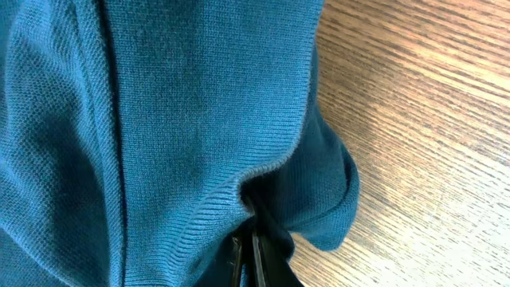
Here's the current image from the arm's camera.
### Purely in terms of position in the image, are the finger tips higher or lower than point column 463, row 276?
Higher

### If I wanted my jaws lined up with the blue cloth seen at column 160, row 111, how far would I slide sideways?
Left 3.1 cm

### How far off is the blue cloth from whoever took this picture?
8.9 cm

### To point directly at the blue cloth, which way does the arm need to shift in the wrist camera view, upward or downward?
Up

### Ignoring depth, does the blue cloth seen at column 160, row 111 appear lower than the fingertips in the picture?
No

